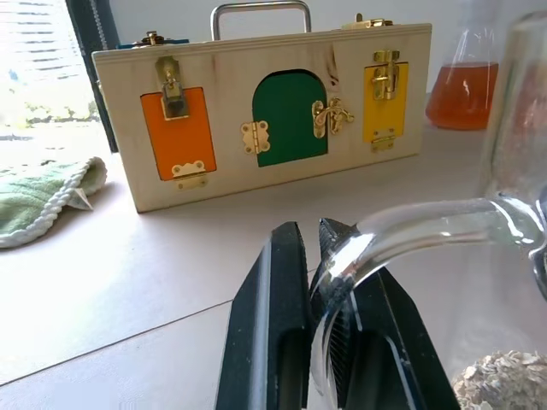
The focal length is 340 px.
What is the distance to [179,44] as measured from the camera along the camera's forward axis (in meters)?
0.247

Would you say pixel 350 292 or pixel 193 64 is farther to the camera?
pixel 193 64

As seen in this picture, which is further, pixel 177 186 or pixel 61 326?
pixel 177 186

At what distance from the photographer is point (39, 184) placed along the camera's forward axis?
0.298m

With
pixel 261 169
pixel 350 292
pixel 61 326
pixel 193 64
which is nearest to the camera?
pixel 350 292

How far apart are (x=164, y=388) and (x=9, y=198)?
0.230 meters

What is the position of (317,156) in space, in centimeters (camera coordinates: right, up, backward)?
(4.2, 4.8, -32.5)

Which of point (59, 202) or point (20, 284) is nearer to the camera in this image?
point (20, 284)

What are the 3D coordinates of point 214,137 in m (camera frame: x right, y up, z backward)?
(-0.050, 0.058, -0.283)

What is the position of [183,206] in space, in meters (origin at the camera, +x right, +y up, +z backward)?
(-0.081, 0.000, -0.301)

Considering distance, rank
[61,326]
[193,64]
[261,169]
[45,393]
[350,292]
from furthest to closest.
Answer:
[261,169]
[193,64]
[61,326]
[45,393]
[350,292]

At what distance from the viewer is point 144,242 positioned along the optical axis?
0.835ft

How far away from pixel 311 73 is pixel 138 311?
230mm

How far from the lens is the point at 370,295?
0.066m

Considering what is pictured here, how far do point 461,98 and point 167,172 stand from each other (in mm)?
366

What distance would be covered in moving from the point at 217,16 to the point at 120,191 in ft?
0.638

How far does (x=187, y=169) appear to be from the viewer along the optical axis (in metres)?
0.288

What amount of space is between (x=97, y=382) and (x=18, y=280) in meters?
0.121

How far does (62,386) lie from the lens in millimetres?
149

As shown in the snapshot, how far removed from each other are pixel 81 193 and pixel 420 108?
0.343 metres

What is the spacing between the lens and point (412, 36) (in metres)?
0.303

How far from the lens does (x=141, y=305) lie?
19.3 centimetres

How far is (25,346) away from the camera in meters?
0.172
